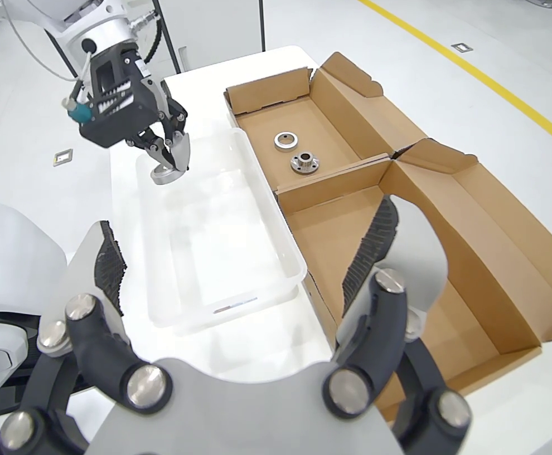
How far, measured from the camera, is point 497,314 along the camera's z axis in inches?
14.37

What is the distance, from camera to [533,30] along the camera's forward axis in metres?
2.069

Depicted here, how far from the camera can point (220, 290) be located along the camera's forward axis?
0.424 metres

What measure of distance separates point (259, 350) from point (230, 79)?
66.8 centimetres

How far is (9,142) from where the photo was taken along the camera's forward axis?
1.532 metres

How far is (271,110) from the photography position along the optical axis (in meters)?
0.636

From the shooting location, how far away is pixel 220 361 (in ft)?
1.234

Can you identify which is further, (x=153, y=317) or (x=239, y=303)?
(x=239, y=303)

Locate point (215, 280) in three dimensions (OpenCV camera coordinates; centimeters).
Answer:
(-10.1, 8.4, 43.2)

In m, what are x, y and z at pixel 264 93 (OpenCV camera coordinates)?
(-0.031, -0.320, 0.615)

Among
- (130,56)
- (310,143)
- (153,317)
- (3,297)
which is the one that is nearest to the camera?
(130,56)

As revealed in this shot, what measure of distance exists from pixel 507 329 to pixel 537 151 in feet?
5.386

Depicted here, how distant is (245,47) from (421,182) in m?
0.932

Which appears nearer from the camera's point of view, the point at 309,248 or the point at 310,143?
the point at 309,248

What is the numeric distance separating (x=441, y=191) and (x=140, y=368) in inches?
20.77

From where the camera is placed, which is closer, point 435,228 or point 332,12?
point 435,228

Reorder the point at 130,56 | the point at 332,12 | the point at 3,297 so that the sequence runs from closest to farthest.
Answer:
the point at 130,56 → the point at 3,297 → the point at 332,12

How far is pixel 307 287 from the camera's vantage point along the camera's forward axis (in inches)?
15.72

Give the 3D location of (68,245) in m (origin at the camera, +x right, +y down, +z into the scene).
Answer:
(-0.957, 0.088, 1.158)

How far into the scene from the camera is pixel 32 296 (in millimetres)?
387

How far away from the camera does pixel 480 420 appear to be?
341 millimetres

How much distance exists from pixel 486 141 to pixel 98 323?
75.70 inches

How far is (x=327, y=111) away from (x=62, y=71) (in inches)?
98.59
